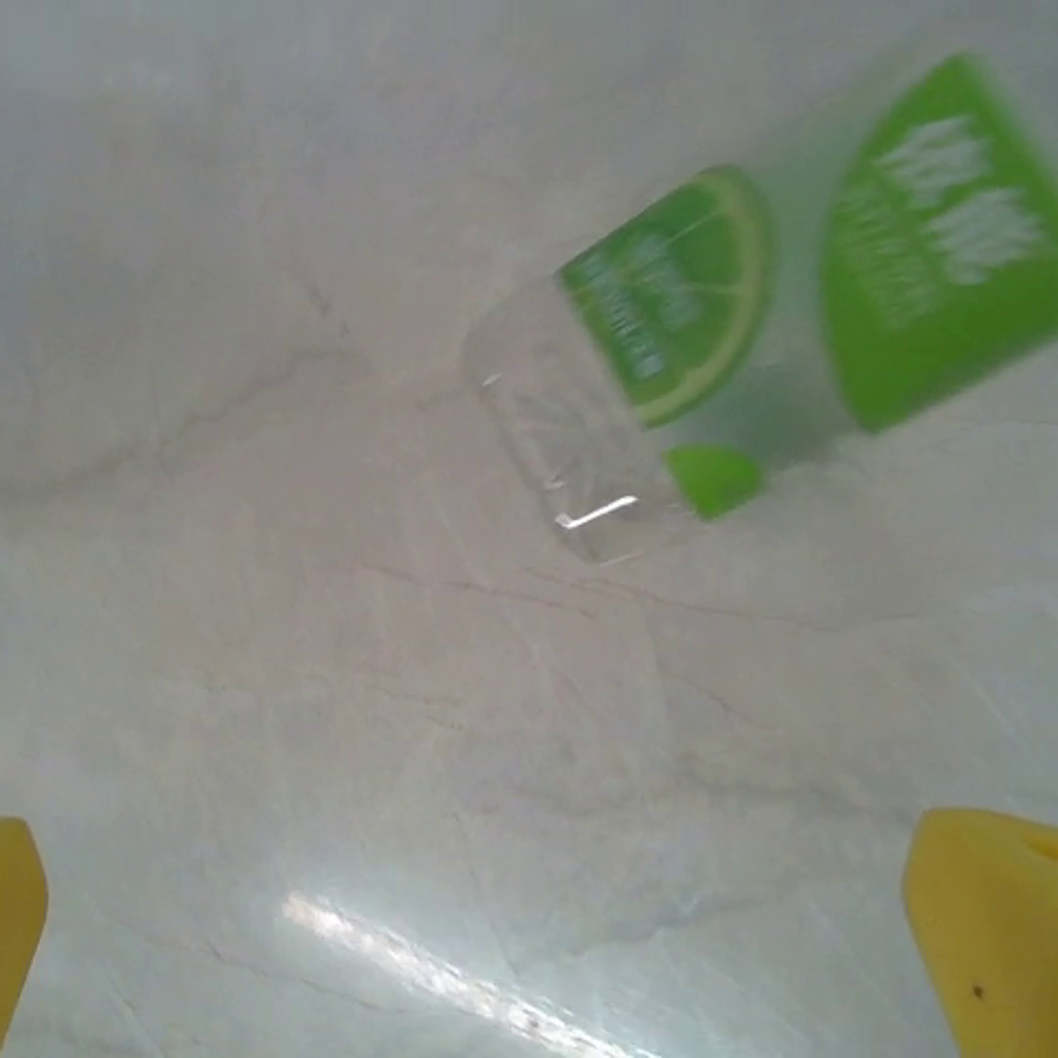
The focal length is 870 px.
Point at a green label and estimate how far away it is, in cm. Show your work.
Pixel: (959, 252)
Edges: (868, 144), (996, 367)
Span in the image = sqrt((996 - 868)^2 + (367 - 144)^2) = 257 px
Actual span: about 4.1 cm
Distance = focal length * actual span / span in the image = 870 * 4.1 / 257 = 13.9 cm
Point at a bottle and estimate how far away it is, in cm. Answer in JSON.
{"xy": [920, 232], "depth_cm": 13.3}
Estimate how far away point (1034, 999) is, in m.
0.074
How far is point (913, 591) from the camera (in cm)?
18.5
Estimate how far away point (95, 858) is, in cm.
27.0
